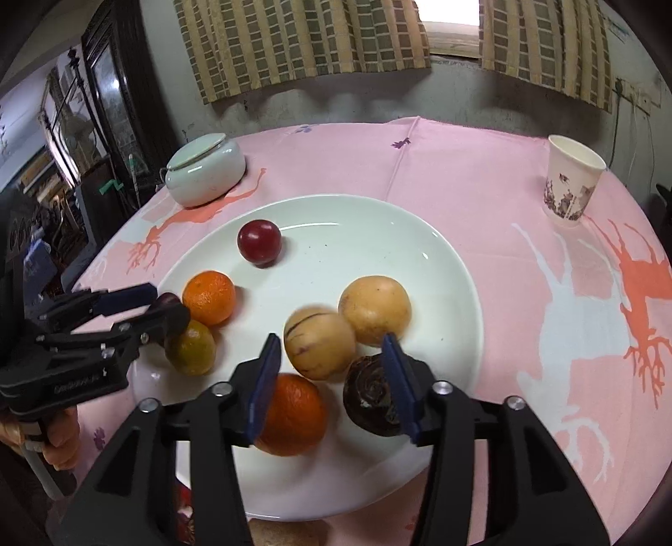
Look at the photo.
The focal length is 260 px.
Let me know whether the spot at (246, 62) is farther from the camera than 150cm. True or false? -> False
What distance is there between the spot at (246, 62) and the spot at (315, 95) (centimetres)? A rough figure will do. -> 31cm
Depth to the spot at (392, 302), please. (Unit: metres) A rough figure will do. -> 0.15m
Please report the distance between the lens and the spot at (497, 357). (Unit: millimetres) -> 140mm
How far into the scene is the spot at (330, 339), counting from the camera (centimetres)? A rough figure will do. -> 12cm
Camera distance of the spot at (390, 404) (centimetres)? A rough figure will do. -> 11cm
